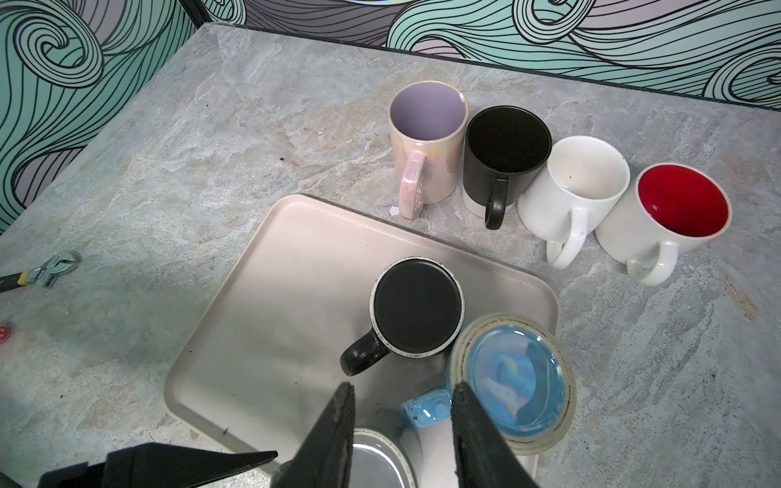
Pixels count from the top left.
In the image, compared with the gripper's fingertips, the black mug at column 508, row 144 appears higher.
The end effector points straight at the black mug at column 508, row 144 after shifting 133 millimeters to the right and 36 millimeters up.
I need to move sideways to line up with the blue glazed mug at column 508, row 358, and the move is 77 millimeters to the right.
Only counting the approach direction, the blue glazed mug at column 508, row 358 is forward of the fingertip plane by 77 millimeters.
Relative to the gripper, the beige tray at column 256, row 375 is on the left.
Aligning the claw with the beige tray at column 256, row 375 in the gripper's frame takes 158 millimeters to the left and 170 millimeters down.
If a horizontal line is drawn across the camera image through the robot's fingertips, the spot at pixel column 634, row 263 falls above it.
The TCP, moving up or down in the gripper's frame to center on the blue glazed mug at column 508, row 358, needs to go 67 millimeters down.
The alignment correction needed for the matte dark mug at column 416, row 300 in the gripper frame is 14 millimeters to the right and 59 millimeters down.
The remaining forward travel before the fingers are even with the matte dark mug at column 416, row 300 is 126 millimeters.
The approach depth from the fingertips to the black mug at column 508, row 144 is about 289 millimeters.
